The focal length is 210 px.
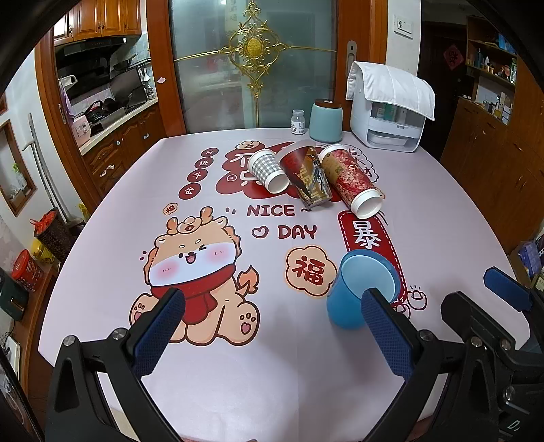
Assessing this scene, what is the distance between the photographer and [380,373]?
0.659ft

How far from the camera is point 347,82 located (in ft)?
1.88

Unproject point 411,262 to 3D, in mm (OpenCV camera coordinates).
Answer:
(257, 58, 317)

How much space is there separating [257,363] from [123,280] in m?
0.27

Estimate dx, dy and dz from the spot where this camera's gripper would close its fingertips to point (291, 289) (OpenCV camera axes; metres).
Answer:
(0.030, 0.051, 0.167)

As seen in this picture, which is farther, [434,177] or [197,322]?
[434,177]

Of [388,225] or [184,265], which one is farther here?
[388,225]

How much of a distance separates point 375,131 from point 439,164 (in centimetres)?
33.1

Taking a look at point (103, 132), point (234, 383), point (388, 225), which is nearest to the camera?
point (234, 383)

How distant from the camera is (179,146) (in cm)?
66.3

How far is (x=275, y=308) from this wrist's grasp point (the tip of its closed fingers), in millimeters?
165

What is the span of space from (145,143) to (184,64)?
135.2 cm

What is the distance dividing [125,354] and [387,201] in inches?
20.09

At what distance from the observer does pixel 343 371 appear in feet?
0.69

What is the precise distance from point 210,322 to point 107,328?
18.8 cm

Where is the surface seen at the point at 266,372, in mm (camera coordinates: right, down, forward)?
(-6, 176, 217)

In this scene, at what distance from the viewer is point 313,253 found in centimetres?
34.0

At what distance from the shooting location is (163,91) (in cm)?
60.4

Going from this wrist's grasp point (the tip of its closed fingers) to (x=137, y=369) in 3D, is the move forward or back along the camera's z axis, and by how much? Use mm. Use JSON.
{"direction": "back", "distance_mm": 76}

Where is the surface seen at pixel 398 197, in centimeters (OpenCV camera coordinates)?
(31.6, -8.2, 44.3)

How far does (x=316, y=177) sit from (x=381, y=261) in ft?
0.67

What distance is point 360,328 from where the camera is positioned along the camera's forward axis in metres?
0.25

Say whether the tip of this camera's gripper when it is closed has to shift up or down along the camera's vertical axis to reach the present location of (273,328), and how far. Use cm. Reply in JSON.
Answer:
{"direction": "down", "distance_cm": 9.6}

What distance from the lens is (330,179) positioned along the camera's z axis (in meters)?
0.43

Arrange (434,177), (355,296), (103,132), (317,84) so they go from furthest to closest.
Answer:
(103,132), (317,84), (434,177), (355,296)

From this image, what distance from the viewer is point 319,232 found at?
0.37 meters

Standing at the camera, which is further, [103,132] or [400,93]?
[103,132]
